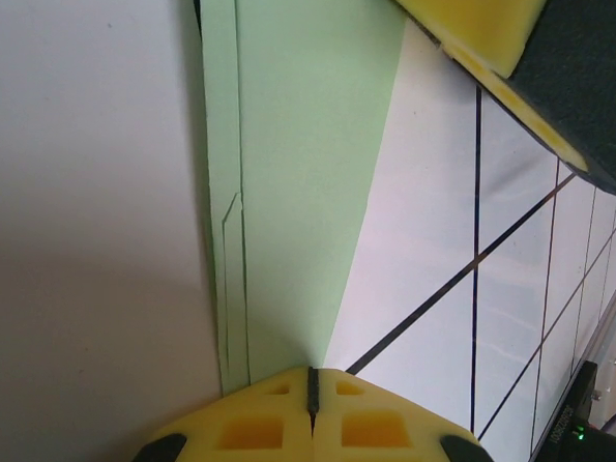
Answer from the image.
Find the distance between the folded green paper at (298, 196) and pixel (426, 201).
about 2.1 inches

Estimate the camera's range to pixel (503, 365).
about 8.2 inches

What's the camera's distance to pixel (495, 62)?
about 2.7 inches

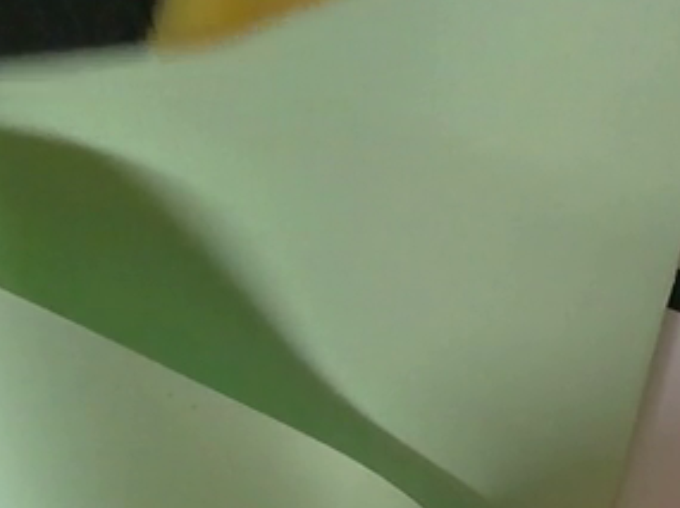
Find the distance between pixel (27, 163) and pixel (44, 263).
about 0.5 inches

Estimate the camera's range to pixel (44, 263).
about 4.8 inches

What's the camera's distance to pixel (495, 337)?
about 3.8 inches

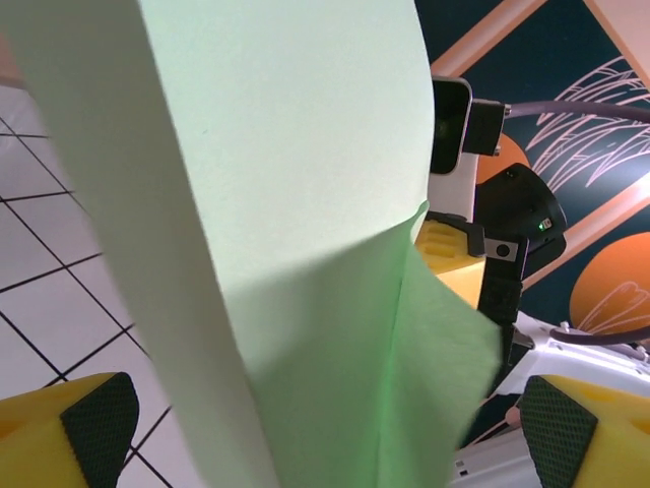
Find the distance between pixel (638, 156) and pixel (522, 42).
about 10.3 inches

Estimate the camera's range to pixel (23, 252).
about 17.0 inches

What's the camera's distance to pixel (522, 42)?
about 24.0 inches

